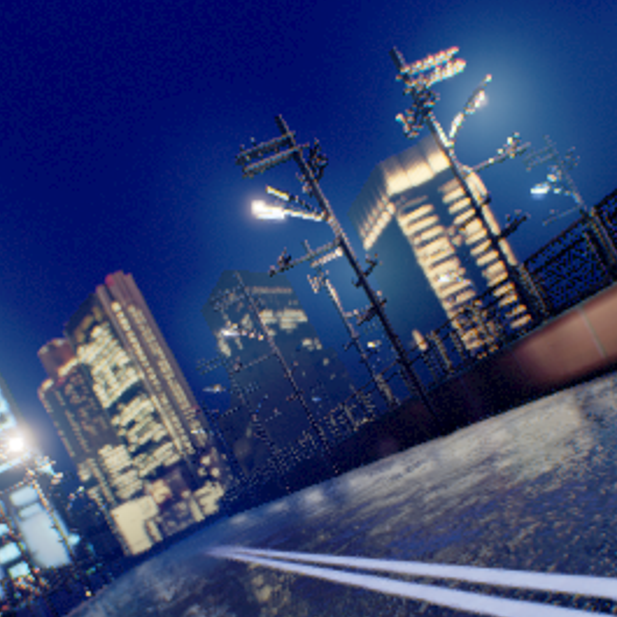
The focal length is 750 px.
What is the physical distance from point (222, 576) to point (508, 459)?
20.2ft

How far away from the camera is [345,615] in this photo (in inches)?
184

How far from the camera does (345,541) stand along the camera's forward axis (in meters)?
8.54

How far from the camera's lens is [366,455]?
28.4 metres

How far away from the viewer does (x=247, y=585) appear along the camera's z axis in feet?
29.8

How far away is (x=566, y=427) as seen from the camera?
868cm

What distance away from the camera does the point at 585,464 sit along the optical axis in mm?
5779

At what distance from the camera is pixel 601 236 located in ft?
42.1

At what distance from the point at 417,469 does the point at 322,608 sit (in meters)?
8.67

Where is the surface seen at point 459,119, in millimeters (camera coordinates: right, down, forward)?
(4259, -4998, 22395)

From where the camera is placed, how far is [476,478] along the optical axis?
8.23 meters

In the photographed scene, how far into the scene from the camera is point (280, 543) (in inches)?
505

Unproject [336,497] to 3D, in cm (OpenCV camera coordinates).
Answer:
(70, 479, 1796)

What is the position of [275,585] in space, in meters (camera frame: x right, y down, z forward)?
(-0.36, 3.09, 7.80)
